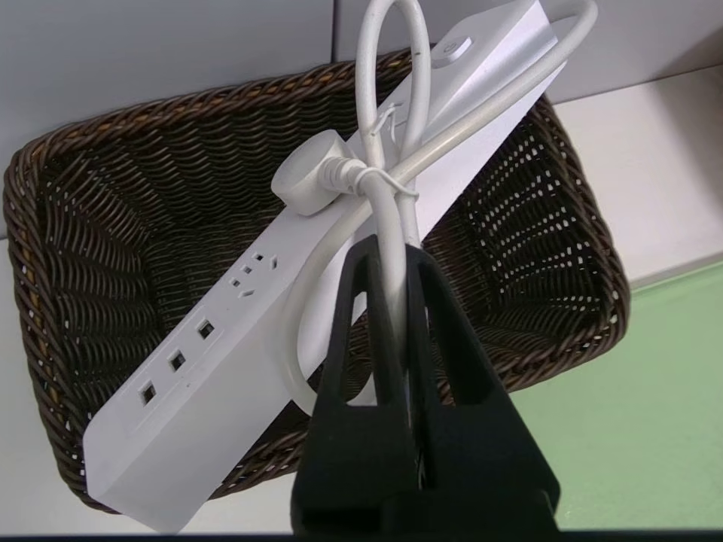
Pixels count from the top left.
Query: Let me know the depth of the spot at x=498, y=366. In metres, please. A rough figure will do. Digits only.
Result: 0.25
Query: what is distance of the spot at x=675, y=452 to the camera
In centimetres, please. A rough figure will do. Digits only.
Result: 34
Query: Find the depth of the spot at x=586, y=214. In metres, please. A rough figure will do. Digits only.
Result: 0.27
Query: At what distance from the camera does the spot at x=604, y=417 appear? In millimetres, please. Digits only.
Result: 340
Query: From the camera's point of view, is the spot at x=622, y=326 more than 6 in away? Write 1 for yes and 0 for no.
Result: 1
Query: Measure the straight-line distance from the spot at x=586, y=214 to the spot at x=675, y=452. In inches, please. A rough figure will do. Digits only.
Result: 8
